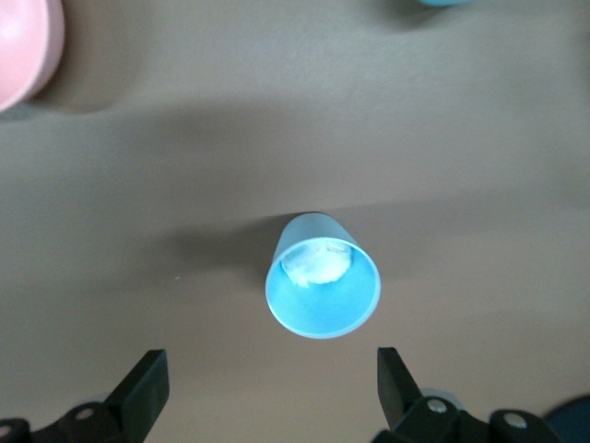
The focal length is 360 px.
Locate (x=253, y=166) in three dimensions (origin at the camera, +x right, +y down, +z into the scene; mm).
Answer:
(-36, -46, 295)

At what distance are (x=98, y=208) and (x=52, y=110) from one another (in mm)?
83

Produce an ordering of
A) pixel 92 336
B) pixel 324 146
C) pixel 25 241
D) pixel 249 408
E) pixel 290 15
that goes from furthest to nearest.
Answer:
pixel 249 408 > pixel 92 336 > pixel 25 241 > pixel 324 146 > pixel 290 15

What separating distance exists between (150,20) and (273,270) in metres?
0.201

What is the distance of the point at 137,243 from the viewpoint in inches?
12.43

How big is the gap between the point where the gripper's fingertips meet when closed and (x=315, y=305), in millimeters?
125

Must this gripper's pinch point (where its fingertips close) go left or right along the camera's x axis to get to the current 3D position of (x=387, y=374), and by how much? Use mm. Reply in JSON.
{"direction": "right", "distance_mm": 44}

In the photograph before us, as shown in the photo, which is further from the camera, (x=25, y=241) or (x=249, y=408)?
(x=249, y=408)

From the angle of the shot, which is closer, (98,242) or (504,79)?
(504,79)

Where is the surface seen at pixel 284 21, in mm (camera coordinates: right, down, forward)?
(-9, -146, 258)

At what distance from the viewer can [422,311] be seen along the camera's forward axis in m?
0.350

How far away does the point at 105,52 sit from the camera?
0.261m

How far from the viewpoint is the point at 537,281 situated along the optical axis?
0.342m

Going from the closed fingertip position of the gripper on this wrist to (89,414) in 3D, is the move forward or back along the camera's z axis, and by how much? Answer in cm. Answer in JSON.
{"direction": "back", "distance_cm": 6.1}

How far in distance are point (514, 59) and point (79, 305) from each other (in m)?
0.431

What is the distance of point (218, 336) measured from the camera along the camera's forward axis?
353 mm

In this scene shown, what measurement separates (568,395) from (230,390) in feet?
1.227

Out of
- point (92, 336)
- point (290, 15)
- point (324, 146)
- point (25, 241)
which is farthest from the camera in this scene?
point (92, 336)

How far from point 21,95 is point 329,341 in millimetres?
317

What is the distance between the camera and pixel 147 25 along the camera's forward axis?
256 mm

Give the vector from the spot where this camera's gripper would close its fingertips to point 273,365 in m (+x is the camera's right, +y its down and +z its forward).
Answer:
(-0.014, 0.087, 0.204)

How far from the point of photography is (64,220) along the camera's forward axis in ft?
1.004

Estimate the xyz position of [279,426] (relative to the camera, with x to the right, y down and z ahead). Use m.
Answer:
(-0.020, 0.229, 0.398)

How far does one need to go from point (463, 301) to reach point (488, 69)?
0.209 meters

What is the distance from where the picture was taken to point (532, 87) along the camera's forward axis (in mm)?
279

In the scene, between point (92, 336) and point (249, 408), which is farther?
point (249, 408)

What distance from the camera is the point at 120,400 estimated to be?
11.3 cm
